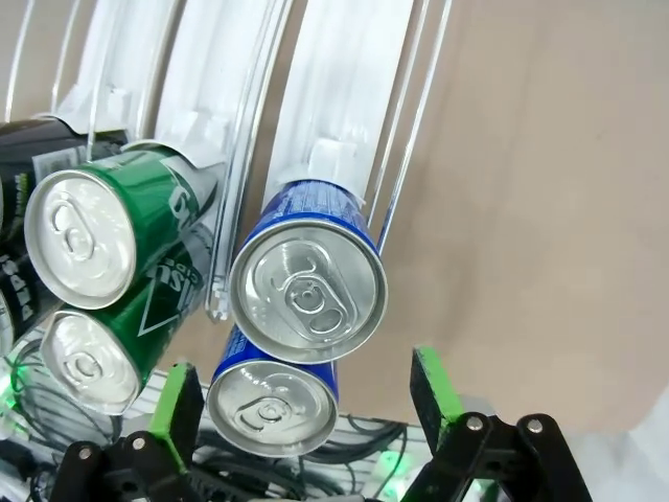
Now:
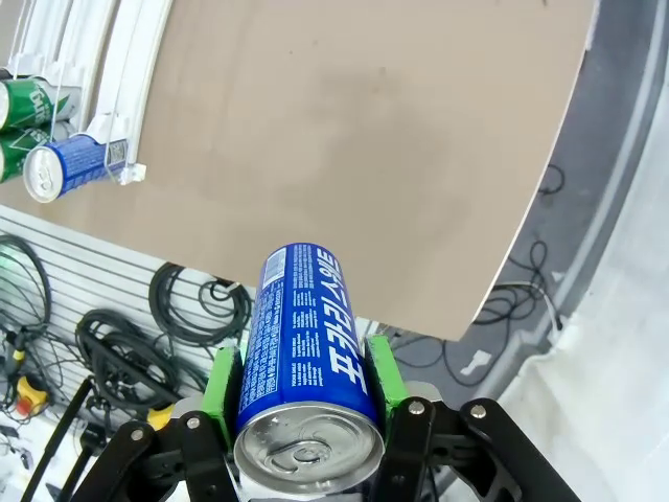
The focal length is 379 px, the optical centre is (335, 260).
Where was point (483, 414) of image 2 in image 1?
on the gripper
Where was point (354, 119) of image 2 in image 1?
[622, 232]
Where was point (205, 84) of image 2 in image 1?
[465, 177]
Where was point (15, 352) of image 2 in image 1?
hidden
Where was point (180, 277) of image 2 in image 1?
hidden
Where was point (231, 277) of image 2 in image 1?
hidden
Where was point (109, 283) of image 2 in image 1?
hidden
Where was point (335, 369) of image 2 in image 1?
moved
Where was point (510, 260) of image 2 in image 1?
hidden
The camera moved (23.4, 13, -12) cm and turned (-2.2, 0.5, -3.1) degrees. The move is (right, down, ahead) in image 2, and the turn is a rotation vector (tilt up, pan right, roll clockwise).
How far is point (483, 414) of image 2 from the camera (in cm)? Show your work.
Match in image 1: it moves with the camera, so can't triangulate
Depth by eye ≈ 9.3 cm
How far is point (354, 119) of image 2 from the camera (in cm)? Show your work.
Match in image 1: (622, 232)
Lens distortion: too large to triangulate
Depth by eye ≈ 39.1 cm
